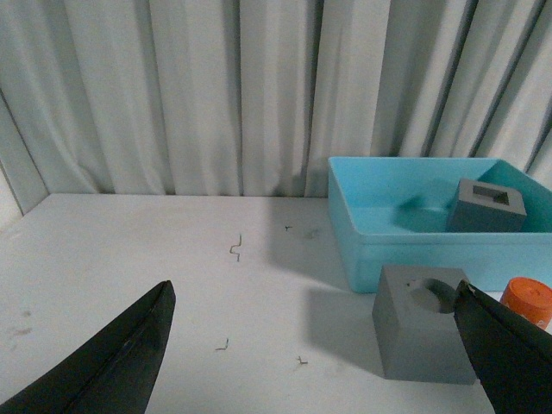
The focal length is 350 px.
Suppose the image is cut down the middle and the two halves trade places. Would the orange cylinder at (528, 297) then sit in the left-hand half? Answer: yes
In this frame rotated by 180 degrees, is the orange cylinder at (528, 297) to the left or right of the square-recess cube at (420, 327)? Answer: left
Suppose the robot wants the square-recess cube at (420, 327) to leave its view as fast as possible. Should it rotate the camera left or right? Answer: left
